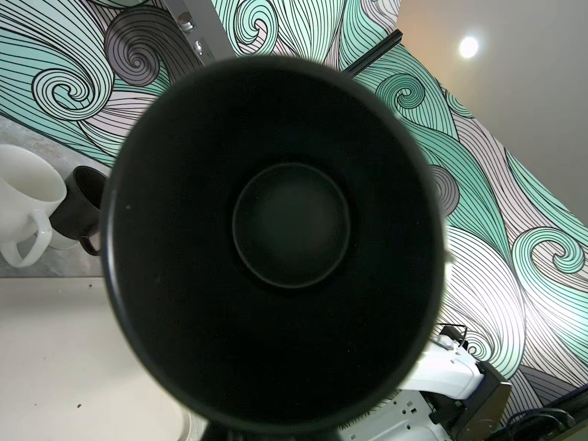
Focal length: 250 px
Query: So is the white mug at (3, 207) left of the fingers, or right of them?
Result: left
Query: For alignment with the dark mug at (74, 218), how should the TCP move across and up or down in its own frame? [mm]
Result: left 273; down 59
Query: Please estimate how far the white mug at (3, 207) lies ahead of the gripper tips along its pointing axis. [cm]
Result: 19.7
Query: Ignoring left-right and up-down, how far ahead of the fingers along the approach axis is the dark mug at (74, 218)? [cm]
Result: 26.2
